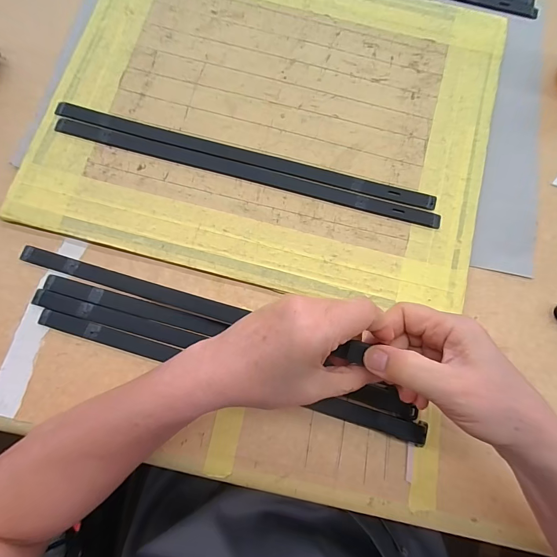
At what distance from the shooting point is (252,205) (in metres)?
0.345

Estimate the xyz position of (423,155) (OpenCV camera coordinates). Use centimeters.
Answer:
(15.9, -13.5, 36.6)

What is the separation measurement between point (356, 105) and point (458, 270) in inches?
8.42

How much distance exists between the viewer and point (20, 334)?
12.03 inches

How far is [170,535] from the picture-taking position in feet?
0.939

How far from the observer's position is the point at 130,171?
352mm

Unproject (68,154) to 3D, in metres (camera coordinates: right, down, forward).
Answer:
(-0.223, -0.132, 0.354)

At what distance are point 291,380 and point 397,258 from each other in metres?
0.188

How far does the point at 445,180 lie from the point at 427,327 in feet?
0.641

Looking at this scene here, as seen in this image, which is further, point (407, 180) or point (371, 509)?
point (407, 180)

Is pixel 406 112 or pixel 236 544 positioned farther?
pixel 406 112

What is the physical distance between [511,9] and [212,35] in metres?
0.379

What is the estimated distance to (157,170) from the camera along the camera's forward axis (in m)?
0.354

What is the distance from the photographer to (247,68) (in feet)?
1.270

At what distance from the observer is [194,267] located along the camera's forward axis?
32.6 centimetres

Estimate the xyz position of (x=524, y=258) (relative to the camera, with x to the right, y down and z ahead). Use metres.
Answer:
(0.256, -0.020, 0.347)

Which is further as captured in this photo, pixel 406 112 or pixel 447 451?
pixel 406 112

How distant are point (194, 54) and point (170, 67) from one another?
0.106ft

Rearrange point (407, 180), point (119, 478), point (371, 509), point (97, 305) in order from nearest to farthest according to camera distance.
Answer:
point (119, 478) → point (371, 509) → point (97, 305) → point (407, 180)

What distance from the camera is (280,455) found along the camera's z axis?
0.290 metres

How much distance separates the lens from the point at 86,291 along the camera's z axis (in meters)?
0.319

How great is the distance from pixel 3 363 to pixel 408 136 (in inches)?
18.11

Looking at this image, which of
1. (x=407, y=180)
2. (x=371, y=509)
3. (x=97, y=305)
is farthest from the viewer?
(x=407, y=180)
